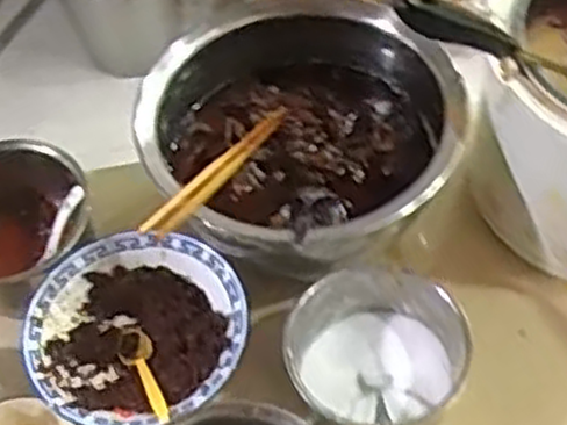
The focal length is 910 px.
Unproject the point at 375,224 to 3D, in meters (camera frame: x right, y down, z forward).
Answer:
(0.074, 0.010, 0.730)

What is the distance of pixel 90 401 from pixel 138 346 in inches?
3.18

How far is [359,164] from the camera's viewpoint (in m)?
0.85

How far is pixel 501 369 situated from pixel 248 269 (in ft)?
0.81

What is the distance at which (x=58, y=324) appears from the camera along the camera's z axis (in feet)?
2.59

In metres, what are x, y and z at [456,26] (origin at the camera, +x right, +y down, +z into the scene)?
(0.128, -0.139, 0.683)

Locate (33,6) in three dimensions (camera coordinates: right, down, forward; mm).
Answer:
(-528, -433, 1915)

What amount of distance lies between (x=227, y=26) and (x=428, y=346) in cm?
35.1

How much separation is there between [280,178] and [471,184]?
0.19 meters

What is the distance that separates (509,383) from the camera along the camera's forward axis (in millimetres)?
800

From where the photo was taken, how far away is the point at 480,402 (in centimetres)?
79.5

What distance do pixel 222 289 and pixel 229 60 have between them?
0.23 metres

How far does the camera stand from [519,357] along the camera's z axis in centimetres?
81.0

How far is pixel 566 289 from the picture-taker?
2.765ft

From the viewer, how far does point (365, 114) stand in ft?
2.87

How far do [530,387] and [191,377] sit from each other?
0.30 meters

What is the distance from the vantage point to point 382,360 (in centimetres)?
79.2

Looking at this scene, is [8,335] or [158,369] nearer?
[158,369]

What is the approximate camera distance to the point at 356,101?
88.7cm
